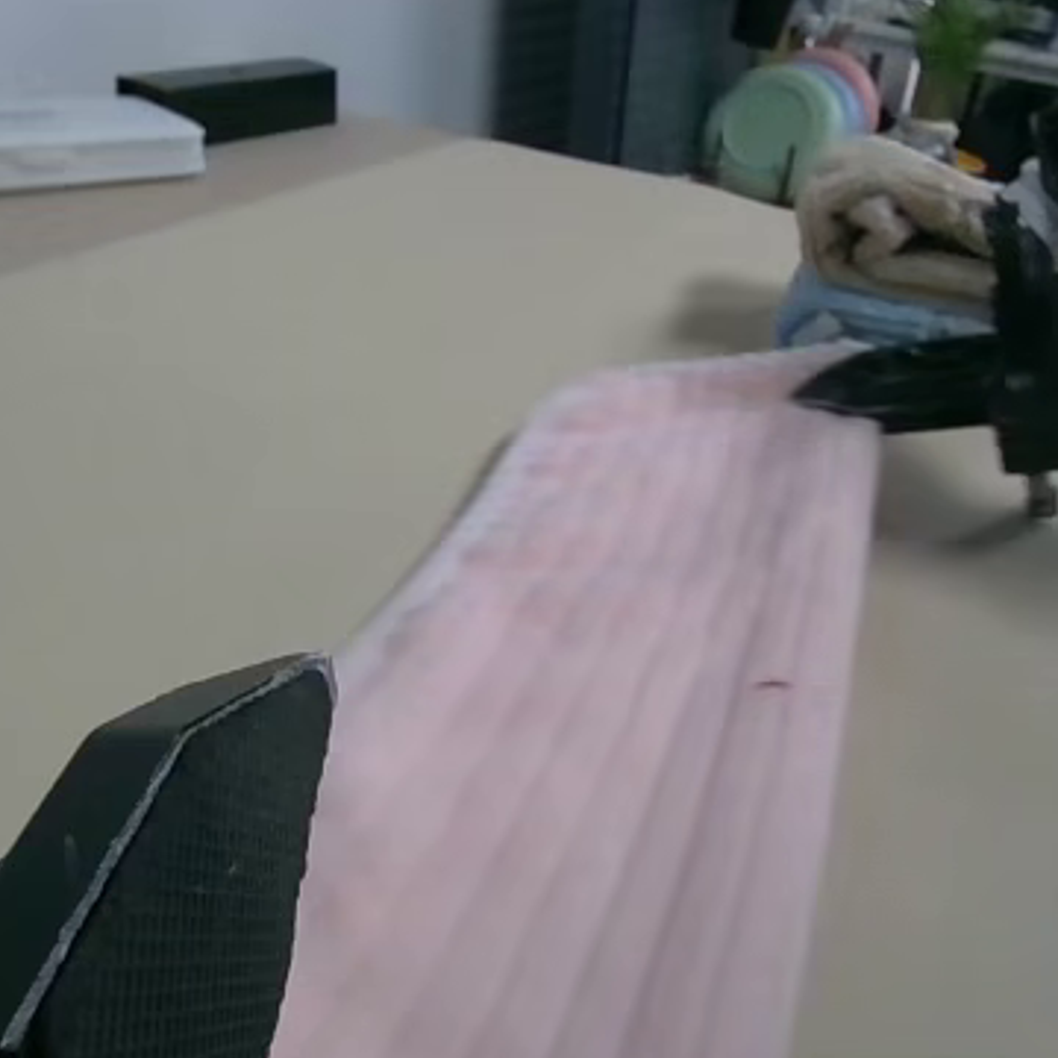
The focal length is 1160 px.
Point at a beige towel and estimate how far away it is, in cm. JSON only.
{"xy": [886, 218], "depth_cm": 49.1}
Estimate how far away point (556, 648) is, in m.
0.297
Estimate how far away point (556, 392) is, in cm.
43.8
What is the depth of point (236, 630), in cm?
29.6
